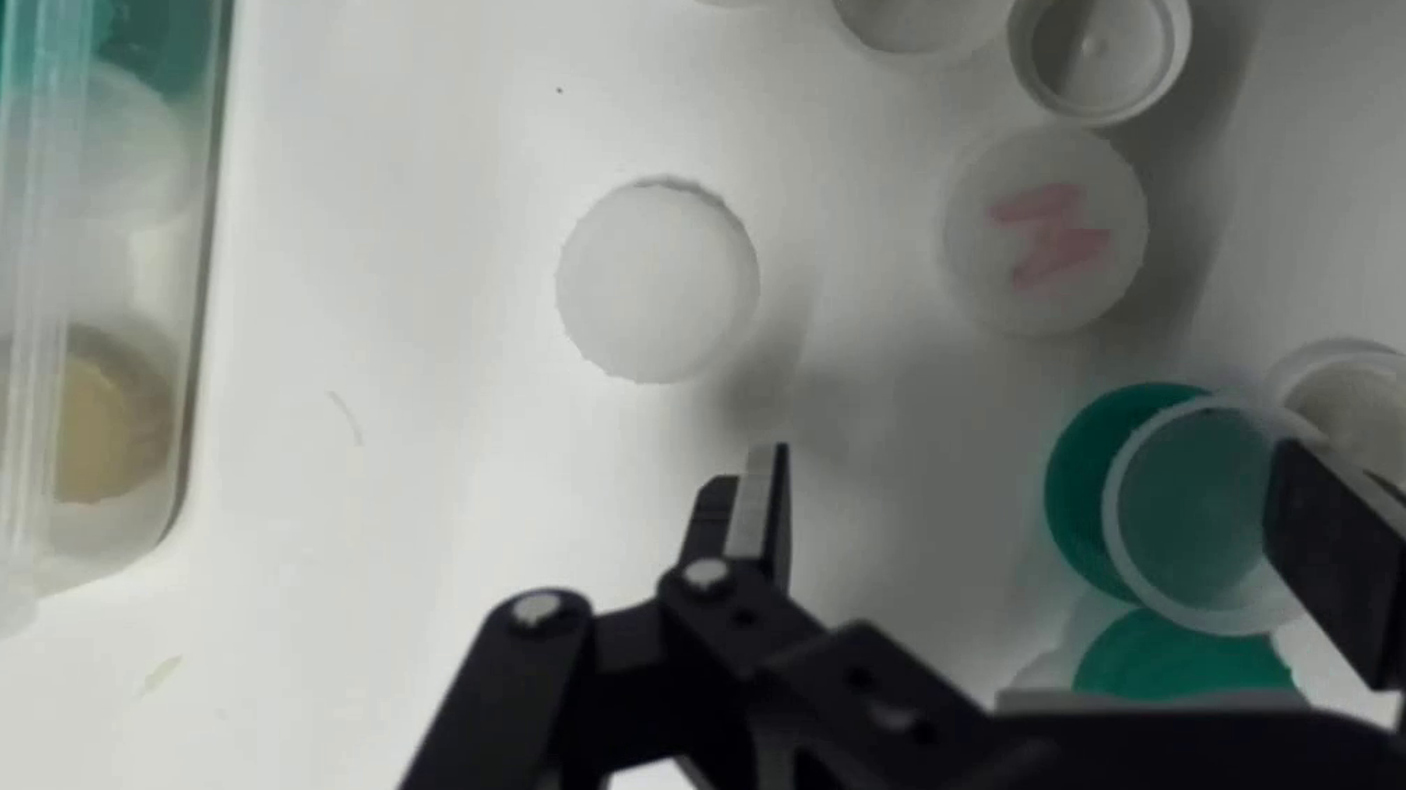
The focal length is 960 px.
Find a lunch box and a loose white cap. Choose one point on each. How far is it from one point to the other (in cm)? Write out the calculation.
Lunch box: pixel (43, 222), depth ≈ 17.4 cm
Loose white cap: pixel (658, 281), depth ≈ 18.8 cm
Gap in the image plane ≈ 10.9 cm
Depth gap = 18.8 - 17.4 = 1.4 cm
Total distance = sqrt(gap in the image plane^2 + depth gap^2) = sqrt(10.9^2 + 1.4^2) = 11.0 cm
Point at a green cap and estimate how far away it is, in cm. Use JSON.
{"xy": [1082, 487], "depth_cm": 17.8}
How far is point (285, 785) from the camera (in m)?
0.22
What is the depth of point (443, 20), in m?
0.20
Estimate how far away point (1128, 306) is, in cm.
18.2
